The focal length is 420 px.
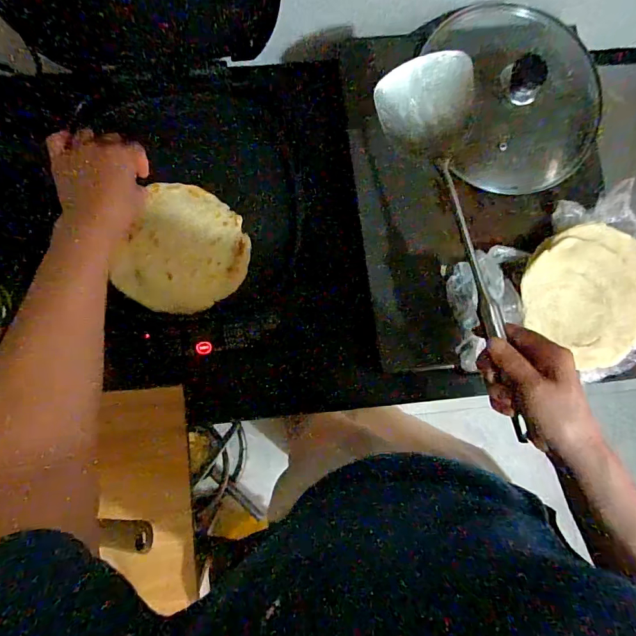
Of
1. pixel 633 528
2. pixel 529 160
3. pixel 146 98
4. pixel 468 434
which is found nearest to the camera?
pixel 633 528

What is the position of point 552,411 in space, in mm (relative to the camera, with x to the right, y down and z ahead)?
(203, 81, 362)

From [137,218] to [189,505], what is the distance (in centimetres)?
38.1

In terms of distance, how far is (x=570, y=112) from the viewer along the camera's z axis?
1.849ft

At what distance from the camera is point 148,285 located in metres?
0.541

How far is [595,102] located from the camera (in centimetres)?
56.9

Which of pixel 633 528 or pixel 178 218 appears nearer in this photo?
pixel 633 528

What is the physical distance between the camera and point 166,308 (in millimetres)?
549

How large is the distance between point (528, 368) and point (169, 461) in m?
0.442

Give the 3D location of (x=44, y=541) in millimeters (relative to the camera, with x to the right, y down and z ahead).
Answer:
(-186, 151, 278)

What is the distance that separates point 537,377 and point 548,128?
37.9 cm

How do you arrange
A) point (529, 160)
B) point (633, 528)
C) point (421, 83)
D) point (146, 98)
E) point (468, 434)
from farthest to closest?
point (468, 434) → point (529, 160) → point (146, 98) → point (421, 83) → point (633, 528)

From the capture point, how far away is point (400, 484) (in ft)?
1.551

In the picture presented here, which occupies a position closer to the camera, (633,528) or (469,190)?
(633,528)

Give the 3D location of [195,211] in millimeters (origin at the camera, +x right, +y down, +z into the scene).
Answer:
(-161, -139, 541)

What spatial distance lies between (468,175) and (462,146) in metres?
0.037

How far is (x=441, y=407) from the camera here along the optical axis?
147.3 cm

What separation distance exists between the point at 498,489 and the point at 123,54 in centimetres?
64.3

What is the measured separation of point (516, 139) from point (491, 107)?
0.178ft

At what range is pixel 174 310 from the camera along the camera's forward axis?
550 mm

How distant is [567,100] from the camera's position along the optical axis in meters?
0.562

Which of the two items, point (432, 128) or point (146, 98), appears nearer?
point (432, 128)

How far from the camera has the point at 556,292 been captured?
52.5 centimetres
